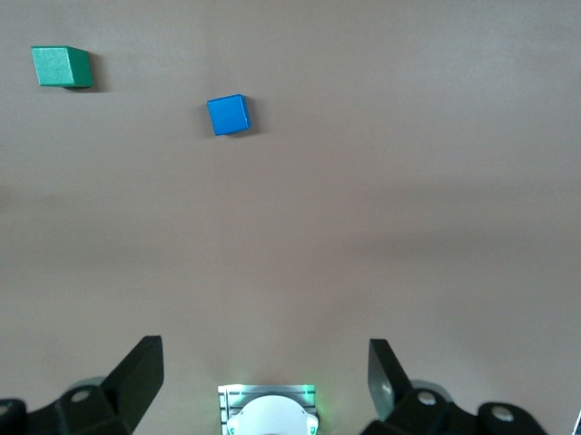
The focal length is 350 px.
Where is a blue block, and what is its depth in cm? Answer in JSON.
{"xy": [229, 111], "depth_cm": 49.4}
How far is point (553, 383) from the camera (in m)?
0.714
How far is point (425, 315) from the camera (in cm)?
65.8
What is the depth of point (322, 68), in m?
0.525
